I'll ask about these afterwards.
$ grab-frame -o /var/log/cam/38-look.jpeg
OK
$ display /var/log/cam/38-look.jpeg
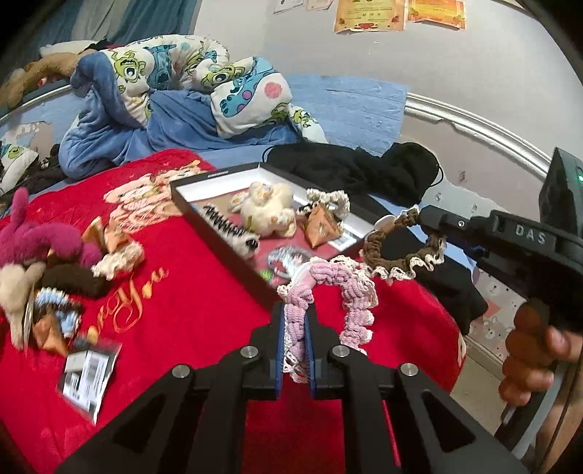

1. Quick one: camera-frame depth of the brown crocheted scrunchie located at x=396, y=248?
32.9 centimetres
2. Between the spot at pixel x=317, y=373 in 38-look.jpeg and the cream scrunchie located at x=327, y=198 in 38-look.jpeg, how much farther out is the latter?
24.3 centimetres
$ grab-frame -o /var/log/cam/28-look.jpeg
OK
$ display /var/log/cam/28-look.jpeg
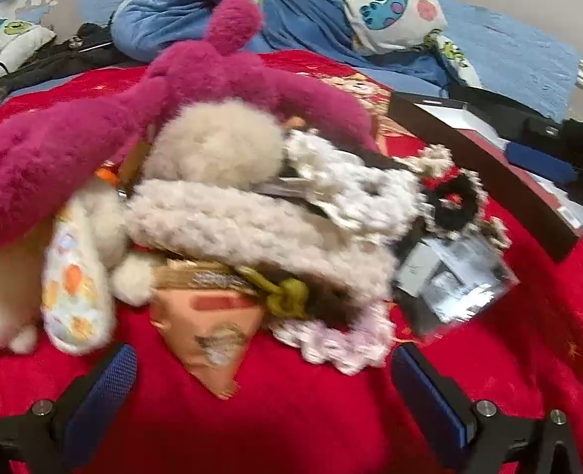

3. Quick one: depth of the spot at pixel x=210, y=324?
10.2 centimetres
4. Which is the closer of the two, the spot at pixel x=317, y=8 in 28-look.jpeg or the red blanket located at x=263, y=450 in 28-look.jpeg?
The red blanket located at x=263, y=450 in 28-look.jpeg
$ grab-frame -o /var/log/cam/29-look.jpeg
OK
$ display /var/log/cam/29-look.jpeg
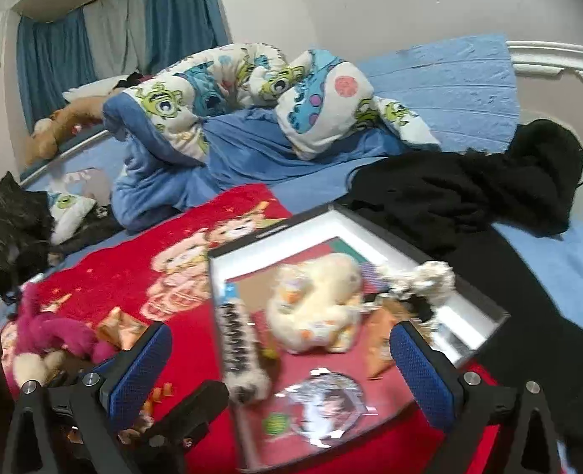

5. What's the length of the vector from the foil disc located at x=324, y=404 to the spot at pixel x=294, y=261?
21.3 centimetres
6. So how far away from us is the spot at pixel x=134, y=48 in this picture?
127.8 centimetres
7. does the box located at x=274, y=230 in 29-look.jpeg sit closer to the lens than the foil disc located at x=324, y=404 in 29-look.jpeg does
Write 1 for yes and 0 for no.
0
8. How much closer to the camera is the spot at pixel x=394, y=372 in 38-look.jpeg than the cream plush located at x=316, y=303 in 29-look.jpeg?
14.1 centimetres
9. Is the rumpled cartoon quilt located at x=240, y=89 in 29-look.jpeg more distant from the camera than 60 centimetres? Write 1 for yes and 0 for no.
1
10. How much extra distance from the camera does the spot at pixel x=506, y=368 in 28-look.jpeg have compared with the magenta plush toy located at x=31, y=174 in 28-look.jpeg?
6.5 centimetres
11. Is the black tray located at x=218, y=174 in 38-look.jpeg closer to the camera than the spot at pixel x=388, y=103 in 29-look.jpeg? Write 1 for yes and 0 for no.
1
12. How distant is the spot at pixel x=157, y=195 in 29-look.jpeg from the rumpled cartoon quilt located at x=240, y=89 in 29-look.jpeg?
62.5 centimetres
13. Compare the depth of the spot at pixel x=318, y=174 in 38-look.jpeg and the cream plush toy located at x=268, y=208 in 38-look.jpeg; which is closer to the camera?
The cream plush toy located at x=268, y=208 in 38-look.jpeg
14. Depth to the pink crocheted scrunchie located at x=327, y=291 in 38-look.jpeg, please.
24.5 centimetres
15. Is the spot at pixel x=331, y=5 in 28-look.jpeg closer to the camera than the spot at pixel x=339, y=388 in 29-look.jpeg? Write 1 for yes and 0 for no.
0
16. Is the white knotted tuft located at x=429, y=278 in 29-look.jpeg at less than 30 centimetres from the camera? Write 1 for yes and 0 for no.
1
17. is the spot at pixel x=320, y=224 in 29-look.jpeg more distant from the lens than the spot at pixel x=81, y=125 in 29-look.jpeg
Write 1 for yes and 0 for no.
0
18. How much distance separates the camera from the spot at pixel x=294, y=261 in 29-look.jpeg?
35.1 centimetres
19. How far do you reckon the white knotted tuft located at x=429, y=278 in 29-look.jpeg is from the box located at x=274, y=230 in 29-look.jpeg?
25.6 centimetres
